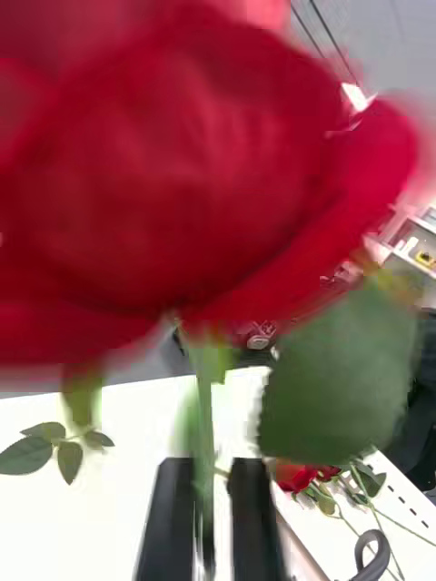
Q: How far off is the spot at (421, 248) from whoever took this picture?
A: roughly 5471 mm
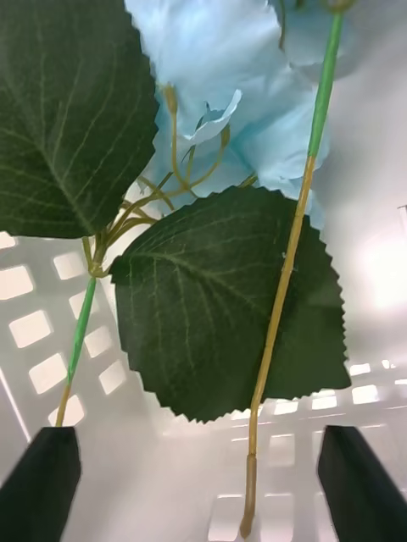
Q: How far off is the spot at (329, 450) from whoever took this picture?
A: roughly 107 mm
